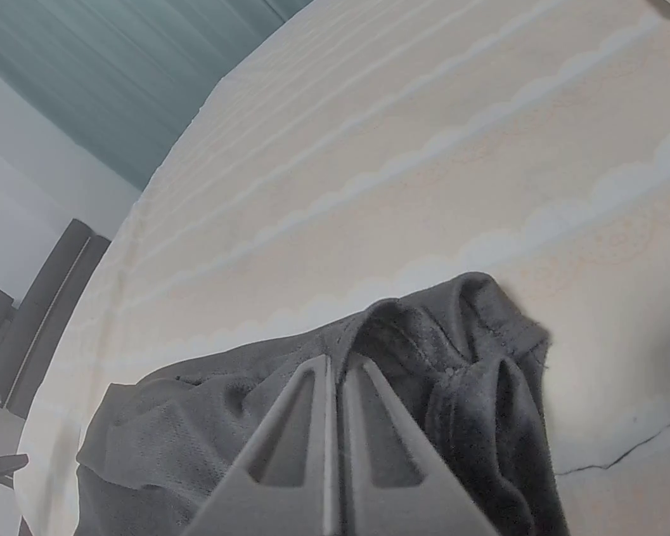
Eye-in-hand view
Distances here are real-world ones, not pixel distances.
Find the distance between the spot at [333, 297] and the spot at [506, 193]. approximately 0.09 m
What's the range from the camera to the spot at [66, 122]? approximately 1.63 m
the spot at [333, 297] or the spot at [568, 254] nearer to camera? the spot at [568, 254]
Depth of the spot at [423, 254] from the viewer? approximately 0.14 m
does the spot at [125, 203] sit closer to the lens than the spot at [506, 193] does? no
